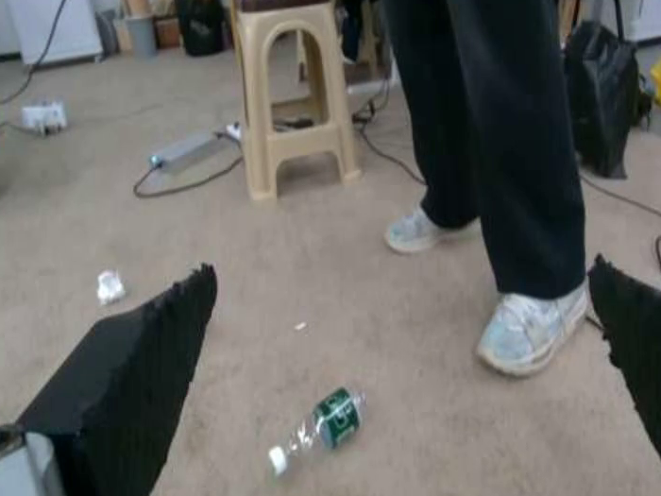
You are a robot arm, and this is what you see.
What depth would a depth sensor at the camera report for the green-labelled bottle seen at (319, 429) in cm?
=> 75.0 centimetres
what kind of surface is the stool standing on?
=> it's standing on a plain beige floor.
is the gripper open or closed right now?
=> it's wide open
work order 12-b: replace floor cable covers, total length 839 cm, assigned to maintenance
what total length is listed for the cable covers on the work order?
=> 839 cm
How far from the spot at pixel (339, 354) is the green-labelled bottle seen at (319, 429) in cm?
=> 19.8 centimetres
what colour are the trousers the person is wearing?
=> the trousers are very dark, pretty much black.
